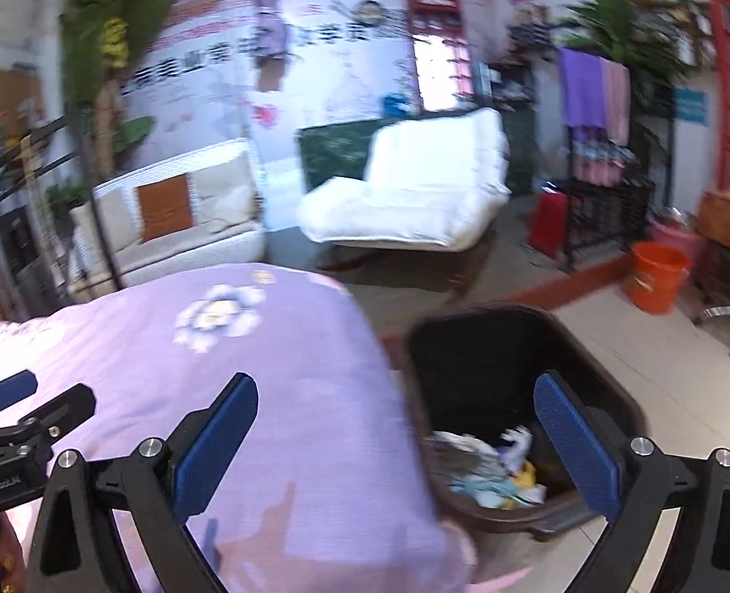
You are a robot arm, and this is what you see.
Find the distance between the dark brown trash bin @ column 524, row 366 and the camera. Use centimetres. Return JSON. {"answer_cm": 43.1}
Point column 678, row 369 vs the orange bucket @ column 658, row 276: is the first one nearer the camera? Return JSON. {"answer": true}
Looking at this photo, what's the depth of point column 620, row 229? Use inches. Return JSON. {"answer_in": 54.9}
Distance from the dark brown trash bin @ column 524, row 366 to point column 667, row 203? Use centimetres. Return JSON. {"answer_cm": 196.2}
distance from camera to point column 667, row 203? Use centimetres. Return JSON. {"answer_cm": 141.0}
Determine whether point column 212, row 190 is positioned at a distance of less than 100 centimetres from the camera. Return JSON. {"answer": false}
